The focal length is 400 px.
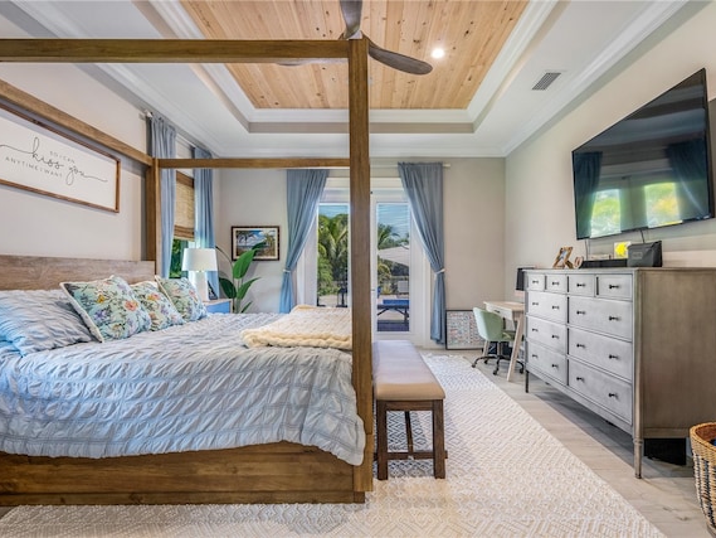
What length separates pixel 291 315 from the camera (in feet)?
10.2

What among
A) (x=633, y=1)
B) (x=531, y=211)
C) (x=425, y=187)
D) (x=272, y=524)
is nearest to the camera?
(x=272, y=524)

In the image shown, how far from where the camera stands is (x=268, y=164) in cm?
352

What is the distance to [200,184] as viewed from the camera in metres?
4.79

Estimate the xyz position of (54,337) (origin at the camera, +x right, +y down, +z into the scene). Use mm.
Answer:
(-1536, 345, 2064)

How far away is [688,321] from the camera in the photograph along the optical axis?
205 cm

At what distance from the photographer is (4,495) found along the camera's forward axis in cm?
190

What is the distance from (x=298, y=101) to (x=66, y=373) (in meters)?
3.60

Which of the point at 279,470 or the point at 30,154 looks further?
the point at 30,154

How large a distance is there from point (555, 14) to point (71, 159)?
3416 mm

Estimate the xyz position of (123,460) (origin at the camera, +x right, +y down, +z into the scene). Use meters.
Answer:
(-1.08, 0.89, 1.88)

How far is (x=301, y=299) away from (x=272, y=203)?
1374 millimetres

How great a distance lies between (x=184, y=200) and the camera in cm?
459

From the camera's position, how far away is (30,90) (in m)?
2.46

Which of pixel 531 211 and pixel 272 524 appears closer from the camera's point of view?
pixel 272 524

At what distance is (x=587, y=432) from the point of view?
2677 millimetres

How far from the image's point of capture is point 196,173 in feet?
15.5

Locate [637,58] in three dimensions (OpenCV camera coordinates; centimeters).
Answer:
(196, -147, 272)

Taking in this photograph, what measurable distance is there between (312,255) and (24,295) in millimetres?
3639

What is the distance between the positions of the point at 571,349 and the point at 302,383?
1.93 meters

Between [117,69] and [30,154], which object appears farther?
[117,69]

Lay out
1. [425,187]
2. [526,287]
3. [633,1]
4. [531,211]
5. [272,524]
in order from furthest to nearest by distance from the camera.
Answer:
[425,187], [531,211], [526,287], [633,1], [272,524]

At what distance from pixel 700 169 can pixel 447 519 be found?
2.23 m
